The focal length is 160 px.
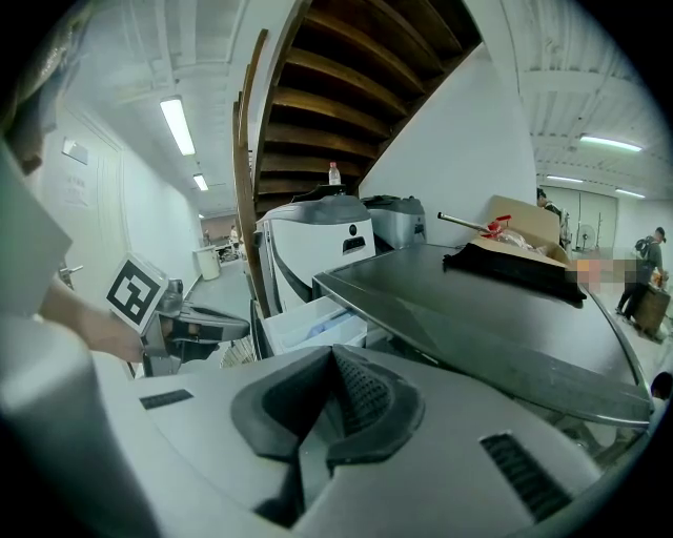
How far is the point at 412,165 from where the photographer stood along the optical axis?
125.3 centimetres

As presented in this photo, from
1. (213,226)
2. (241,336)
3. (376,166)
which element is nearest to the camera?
(241,336)

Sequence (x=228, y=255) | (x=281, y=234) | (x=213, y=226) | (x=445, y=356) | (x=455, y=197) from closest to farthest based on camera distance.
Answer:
(x=445, y=356)
(x=281, y=234)
(x=455, y=197)
(x=213, y=226)
(x=228, y=255)

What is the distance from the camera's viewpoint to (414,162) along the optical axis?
4.014 feet

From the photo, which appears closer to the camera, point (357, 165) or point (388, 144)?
point (388, 144)

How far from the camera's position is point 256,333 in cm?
21.3

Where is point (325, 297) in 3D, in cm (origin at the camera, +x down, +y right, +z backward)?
(6.9, -2.3, -34.9)

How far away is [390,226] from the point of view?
108.6 cm

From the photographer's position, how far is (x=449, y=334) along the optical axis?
5.73 inches

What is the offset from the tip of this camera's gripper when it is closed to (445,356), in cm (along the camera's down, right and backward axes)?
(3.2, 11.0, -1.4)

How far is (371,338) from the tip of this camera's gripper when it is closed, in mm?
122

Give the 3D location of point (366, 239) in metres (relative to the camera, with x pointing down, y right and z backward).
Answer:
(-0.142, 0.155, -0.785)

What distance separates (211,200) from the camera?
3814mm

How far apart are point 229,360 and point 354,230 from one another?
0.906m

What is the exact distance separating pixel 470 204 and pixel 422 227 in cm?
47.2

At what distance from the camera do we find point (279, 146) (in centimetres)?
102.5

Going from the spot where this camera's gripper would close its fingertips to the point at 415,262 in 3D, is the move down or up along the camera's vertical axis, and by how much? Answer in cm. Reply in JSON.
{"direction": "up", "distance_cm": 6.6}

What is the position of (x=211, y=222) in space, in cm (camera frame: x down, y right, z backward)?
(-130.8, -360.5, -385.0)

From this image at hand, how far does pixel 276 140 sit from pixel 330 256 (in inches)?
39.52

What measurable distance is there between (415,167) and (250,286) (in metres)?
2.245

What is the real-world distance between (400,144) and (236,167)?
156.7 centimetres

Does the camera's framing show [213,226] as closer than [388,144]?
No

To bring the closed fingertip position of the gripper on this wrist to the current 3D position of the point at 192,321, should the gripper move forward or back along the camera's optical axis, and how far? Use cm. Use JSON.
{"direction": "forward", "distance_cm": 4.0}

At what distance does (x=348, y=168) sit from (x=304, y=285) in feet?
4.908

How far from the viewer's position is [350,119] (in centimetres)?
98.4

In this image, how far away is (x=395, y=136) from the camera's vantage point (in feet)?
4.015

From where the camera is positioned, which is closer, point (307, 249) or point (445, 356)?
point (445, 356)
